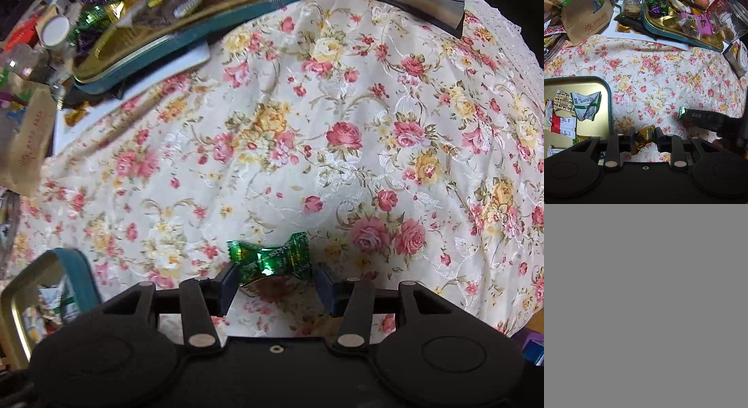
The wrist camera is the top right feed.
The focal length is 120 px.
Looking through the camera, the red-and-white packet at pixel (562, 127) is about 20.7 centimetres away.
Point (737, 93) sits 34.7 centimetres from the camera.
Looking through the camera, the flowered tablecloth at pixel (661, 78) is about 28.5 centimetres away.
